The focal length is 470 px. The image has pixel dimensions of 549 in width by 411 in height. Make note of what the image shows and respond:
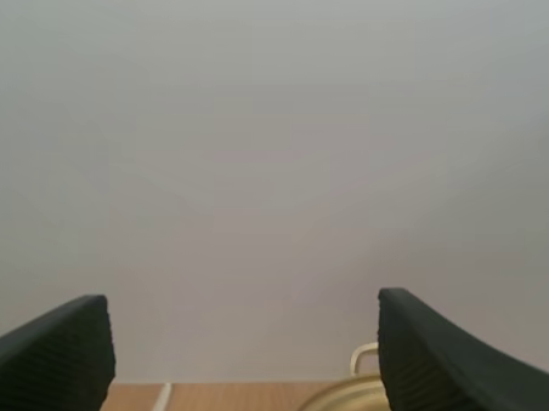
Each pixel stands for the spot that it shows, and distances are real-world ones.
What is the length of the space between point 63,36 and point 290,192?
25.3 cm

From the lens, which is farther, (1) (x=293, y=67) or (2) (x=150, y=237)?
(2) (x=150, y=237)

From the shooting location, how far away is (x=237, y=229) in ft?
1.573

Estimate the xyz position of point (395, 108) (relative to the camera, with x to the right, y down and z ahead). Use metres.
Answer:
(0.114, -0.092, 0.442)

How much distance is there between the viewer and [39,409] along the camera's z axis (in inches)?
3.53

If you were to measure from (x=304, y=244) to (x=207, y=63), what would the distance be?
0.198 m

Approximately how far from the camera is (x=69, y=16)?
43.5 cm

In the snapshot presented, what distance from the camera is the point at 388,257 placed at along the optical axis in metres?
0.477

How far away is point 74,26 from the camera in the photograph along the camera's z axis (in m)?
0.437

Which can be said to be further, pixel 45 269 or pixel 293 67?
pixel 45 269

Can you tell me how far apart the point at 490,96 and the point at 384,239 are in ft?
0.560

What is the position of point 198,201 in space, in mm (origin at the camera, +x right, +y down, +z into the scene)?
(-75, -4, 476)

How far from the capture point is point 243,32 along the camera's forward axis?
0.430 meters

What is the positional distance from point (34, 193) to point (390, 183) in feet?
1.164

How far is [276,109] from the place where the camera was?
1.469ft

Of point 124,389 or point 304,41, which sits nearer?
point 304,41

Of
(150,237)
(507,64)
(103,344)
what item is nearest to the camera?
(103,344)

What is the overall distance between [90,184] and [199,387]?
0.791 feet

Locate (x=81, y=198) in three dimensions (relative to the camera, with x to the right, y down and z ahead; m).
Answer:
(-0.192, -0.007, 0.482)

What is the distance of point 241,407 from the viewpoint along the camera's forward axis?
466mm

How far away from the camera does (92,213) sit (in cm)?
48.5

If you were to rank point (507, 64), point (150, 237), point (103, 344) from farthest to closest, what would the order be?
1. point (150, 237)
2. point (507, 64)
3. point (103, 344)

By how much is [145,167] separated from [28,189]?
122 millimetres
